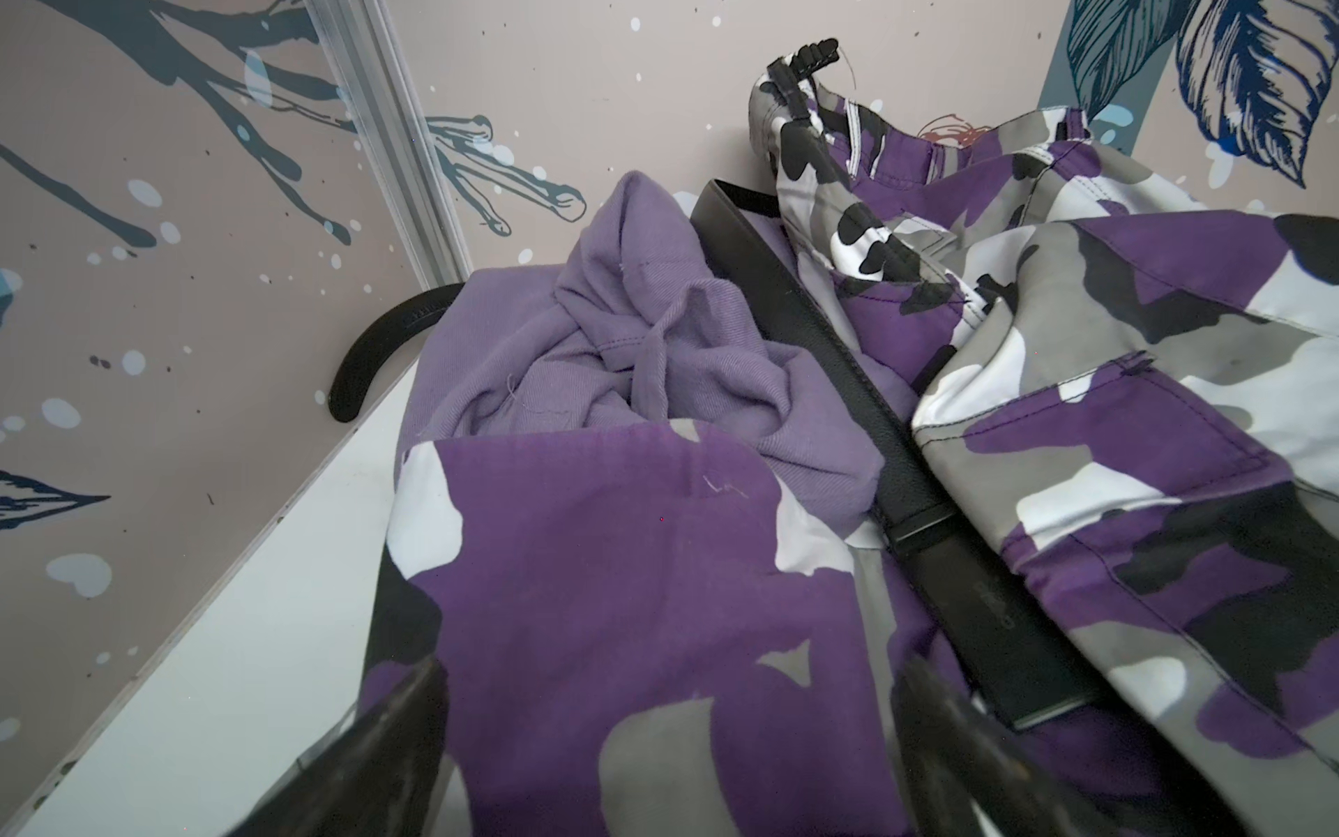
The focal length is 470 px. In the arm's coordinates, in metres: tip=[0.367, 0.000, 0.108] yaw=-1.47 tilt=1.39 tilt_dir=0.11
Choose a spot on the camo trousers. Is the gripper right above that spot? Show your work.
Camo trousers: pixel (580, 579)
Spot straight below the gripper: (672, 715)
Gap right in the image ~ -0.025 m
Gap up in the image ~ 0.032 m
Image right, in the arm's axes = (cos(yaw), sin(yaw)) = (cos(-1.47), sin(-1.47)) = (0.101, -0.995)
Image up, in the arm's axes = (-sin(yaw), cos(yaw)) = (0.995, 0.101)
Move = gap right * image right + gap up * image up = -0.025 * (0.101, -0.995) + 0.032 * (0.995, 0.101) = (0.029, 0.028) m
Target = tip + move = (0.367, 0.000) + (0.029, 0.028) = (0.396, 0.028) m
Distance to move = sqrt(0.029**2 + 0.028**2) = 0.040 m
Lined up (within 0.02 m)? 0.040 >= 0.02, so no
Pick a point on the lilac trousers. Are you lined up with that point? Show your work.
Lilac trousers: pixel (651, 347)
Spot straight below the gripper: (672, 715)
Gap right in the image ~ -0.008 m
Gap up in the image ~ 0.154 m
Image right, in the arm's axes = (cos(yaw), sin(yaw)) = (cos(-1.47), sin(-1.47)) = (0.101, -0.995)
Image up, in the arm's axes = (-sin(yaw), cos(yaw)) = (0.995, 0.101)
Move = gap right * image right + gap up * image up = -0.008 * (0.101, -0.995) + 0.154 * (0.995, 0.101) = (0.152, 0.024) m
Target = tip + move = (0.367, 0.000) + (0.152, 0.024) = (0.519, 0.024) m
Distance to move = sqrt(0.152**2 + 0.024**2) = 0.154 m
Lined up (within 0.02 m)? 0.154 >= 0.02, so no
